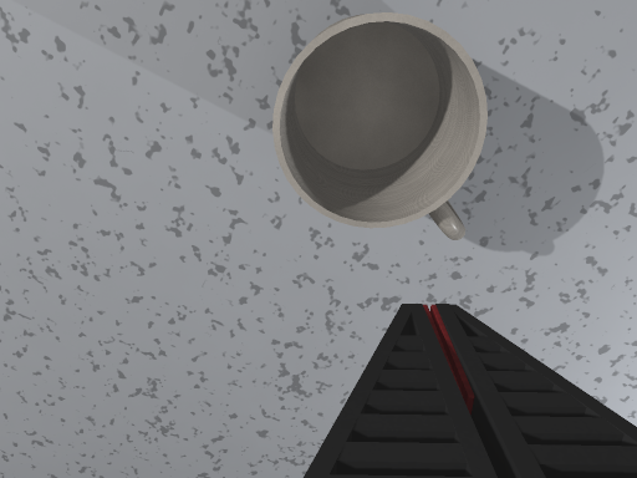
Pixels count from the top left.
**Question:** Estimate how far from the lens the mug at <381, 122> is. Give it in m. Roughly is fine.
**Answer:** 0.26 m.

**Question:** Which one is farther, camera-wise: the spot at pixel <194, 18> or the spot at pixel <407, 430>?
**Answer:** The spot at pixel <194, 18>.

**Question:** How far from the camera would you say the spot at pixel <489, 118> is in m? Roughly is fine.
**Answer:** 0.26 m.

**Question:** In this picture, how far from the camera is the spot at pixel <100, 81> in m? Roughly is fine.
**Answer:** 0.26 m.

**Question:** Say which is more distant from the camera: the spot at pixel <205, 197> or the spot at pixel <35, 469>.
**Answer:** The spot at pixel <35, 469>.

**Question:** Give me the range from the camera to the spot at pixel <574, 181>. Give it in m. Roughly is fine.
**Answer:** 0.27 m.

**Question:** how far apart the spot at pixel <194, 18> and the mug at <381, 122>
Give it in m. Roughly is fine.
**Answer:** 0.12 m.

